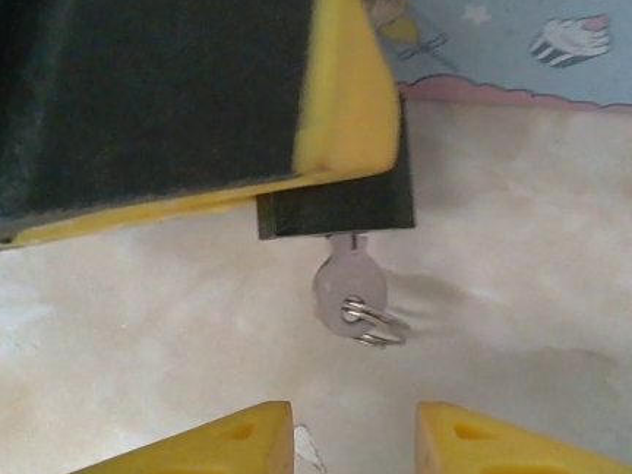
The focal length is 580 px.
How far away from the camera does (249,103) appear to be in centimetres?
7.1

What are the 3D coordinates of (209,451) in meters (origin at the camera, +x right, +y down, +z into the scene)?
(-0.013, 0.027, 0.075)

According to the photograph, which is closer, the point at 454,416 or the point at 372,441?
the point at 454,416

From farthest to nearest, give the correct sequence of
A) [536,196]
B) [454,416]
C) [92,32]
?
[536,196]
[454,416]
[92,32]

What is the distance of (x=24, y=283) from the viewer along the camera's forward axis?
0.157 metres

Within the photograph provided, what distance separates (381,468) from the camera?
13.0cm

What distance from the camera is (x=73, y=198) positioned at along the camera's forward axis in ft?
0.200

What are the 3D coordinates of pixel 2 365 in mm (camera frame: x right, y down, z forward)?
(-79, 32, 151)

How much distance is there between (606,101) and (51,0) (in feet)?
0.428

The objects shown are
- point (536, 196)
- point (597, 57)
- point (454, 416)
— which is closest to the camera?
point (454, 416)

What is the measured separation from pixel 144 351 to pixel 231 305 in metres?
0.024

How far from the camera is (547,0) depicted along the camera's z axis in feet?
0.359

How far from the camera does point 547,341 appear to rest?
133mm

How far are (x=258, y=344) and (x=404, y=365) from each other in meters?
0.036

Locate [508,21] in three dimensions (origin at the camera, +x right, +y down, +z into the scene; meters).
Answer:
(0.040, -0.045, 0.117)

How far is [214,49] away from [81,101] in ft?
0.054

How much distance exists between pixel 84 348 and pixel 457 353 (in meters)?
0.092

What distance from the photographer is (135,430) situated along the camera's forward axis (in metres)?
0.141

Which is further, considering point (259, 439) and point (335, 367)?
point (335, 367)

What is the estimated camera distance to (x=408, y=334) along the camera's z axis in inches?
5.45

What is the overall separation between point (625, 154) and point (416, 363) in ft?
0.254

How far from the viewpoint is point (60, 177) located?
2.38 inches

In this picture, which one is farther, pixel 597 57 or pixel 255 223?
pixel 255 223
